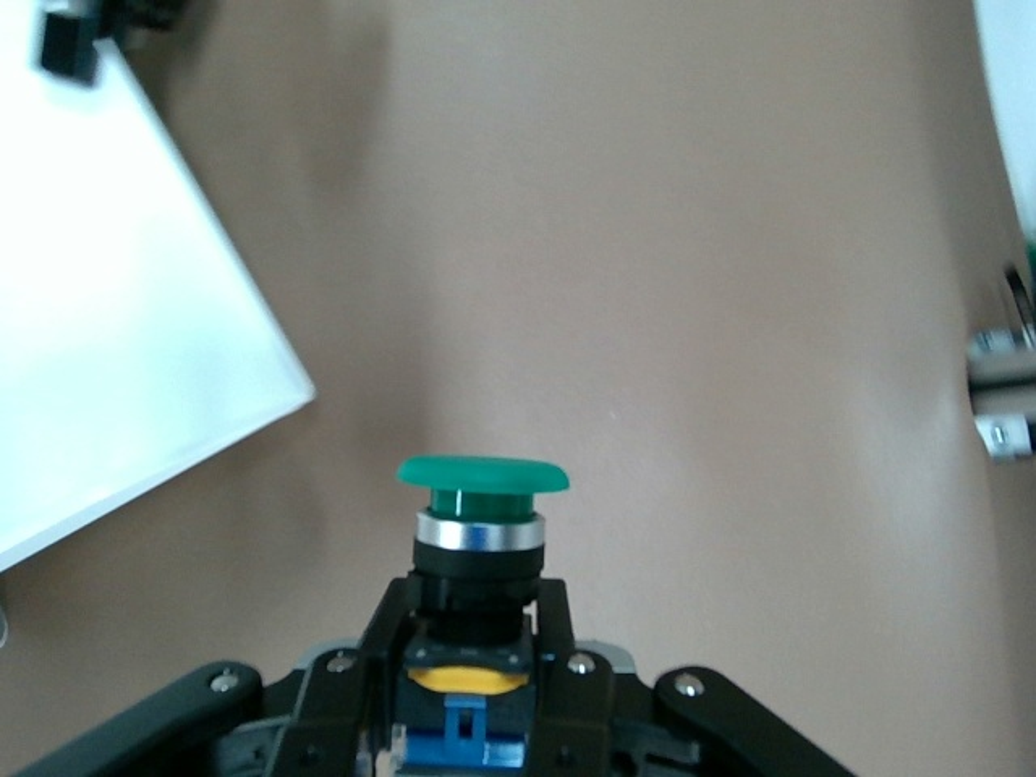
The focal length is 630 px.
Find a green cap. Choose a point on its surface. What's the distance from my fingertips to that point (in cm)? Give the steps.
Where the fingertips would meet: pixel (480, 619), depth: about 16.4 cm
Green cap: pixel (483, 489), depth: about 13.1 cm
Ahead = object depth - fingertip depth = 13.1 - 16.4 = -3.3 cm
Right of the fingertips: about 0.3 cm
Down from the fingertips: about -3.9 cm
Total distance = sqrt(ahead^2 + right^2 + down^2) = sqrt((-3.3)^2 + 0.3^2 + (-3.9)^2) = 5.1 cm
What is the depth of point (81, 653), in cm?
32.1
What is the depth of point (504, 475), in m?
0.132
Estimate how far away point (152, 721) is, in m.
0.101
